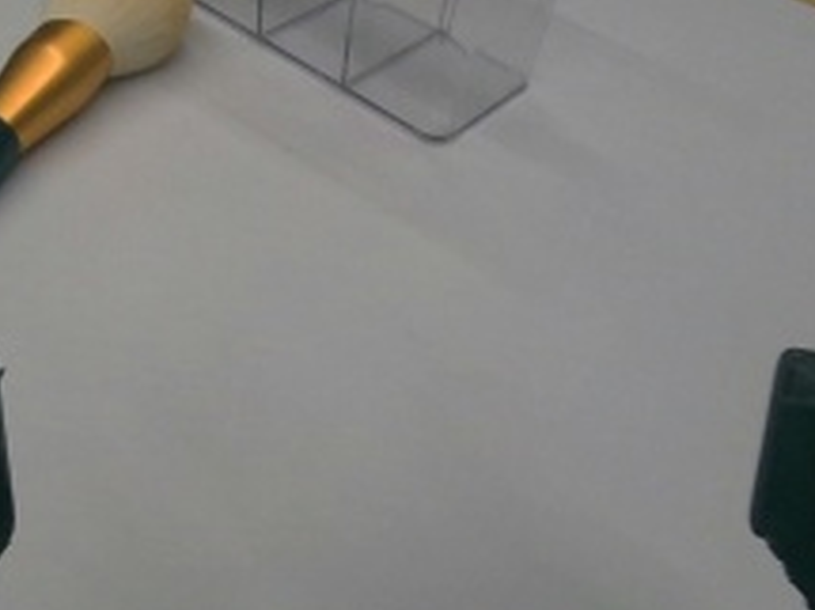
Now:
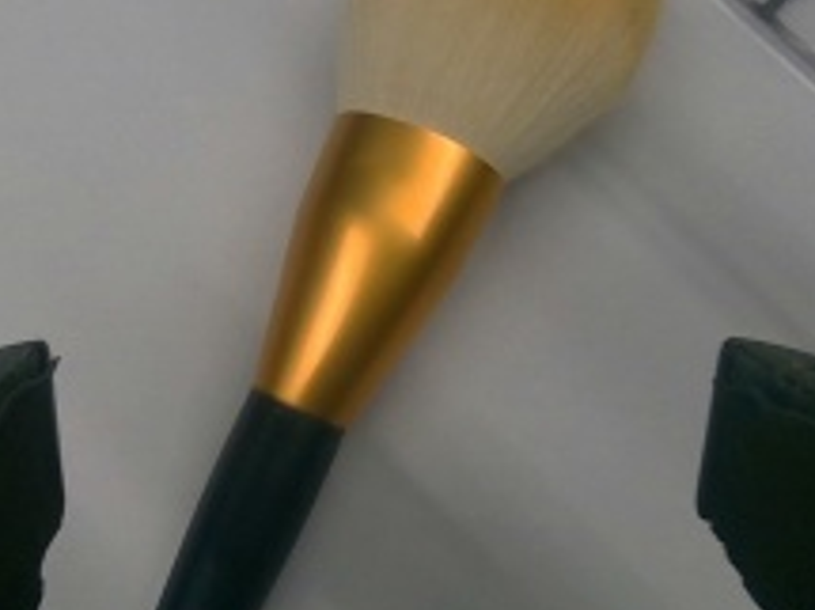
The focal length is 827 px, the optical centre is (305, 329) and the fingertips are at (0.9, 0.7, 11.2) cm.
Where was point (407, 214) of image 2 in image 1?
[76, 45]
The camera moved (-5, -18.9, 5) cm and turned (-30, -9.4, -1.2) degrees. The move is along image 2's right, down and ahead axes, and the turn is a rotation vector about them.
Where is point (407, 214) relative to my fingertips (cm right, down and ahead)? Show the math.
In image 1: (76, 45)
Lens distortion: small
Corrected for the turn = (76, 45) rotated by (30, 9.4, 1.2) degrees = (168, -598)
Shift in y = -598 - 214 = -812 px
Pixels from centre = -598 - 329 = -927 px
Depth = (focal length · move down - pixels from centre · move ahead) / shift = (827 · (-18.9) - (-927) · 5) / (-812) = (-15630.3 - (-4635)) / (-812) = -10995.3 / (-812) = 13.5 cm
Right of the camera = (x - centre x) · depth / focal length = (407 - 305) · 13.5 / 827 = 1.7 cm
Down from the camera = (y - centre y) · depth / focal length = (214 - 329) · 13.5 / 827 = -1.9 cm
From the fingertips = (right, down, depth) - fingertips = (1.7, -1.9, 13.5) - (0.9, 0.7, 11.2) = (0.8, -2.6, 2.3) cm
Would closing now pinch that exact spot? no
